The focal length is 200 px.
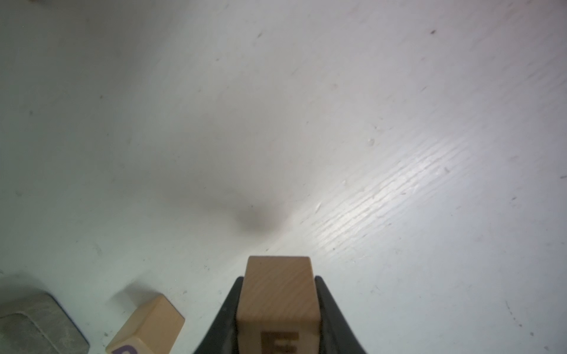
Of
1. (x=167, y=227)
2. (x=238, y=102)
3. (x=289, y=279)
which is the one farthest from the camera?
(x=167, y=227)

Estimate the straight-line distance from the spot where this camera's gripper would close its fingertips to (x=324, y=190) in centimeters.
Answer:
5.5

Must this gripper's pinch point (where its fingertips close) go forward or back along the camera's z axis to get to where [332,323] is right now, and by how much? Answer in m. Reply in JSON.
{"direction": "back", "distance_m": 0.029}

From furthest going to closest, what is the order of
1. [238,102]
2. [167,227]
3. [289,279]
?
[167,227] > [238,102] > [289,279]

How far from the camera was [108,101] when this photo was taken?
0.114m

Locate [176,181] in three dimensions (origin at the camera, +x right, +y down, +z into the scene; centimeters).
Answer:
(-6.5, 0.4, 12.5)

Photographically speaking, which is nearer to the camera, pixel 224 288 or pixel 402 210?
pixel 402 210

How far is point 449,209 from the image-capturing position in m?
0.117

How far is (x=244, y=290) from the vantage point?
7.9cm

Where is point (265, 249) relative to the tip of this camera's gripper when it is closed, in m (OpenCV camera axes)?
(-0.010, -0.003, 0.040)

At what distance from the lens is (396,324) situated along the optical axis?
0.473ft

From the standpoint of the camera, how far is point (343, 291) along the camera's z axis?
139 millimetres

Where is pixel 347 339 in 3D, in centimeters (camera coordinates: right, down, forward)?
(2.1, 4.7, 6.1)

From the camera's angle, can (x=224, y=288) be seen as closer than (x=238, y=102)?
No

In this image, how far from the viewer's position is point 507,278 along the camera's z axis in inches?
5.01

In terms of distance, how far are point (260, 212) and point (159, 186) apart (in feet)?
0.216

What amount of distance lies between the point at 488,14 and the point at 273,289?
148mm

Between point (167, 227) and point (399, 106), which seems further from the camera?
point (167, 227)

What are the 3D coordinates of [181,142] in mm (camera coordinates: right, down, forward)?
(-59, -18, 118)

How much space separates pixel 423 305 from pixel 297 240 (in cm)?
9.9

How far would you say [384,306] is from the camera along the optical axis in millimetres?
140

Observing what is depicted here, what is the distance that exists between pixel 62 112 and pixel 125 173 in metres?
0.047

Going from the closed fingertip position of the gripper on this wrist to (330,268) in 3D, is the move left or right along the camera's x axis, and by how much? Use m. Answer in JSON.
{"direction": "right", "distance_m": 0.034}

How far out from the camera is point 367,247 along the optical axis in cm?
12.8

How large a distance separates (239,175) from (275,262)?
52mm

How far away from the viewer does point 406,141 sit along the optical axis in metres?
0.108

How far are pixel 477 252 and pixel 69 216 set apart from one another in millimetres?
271
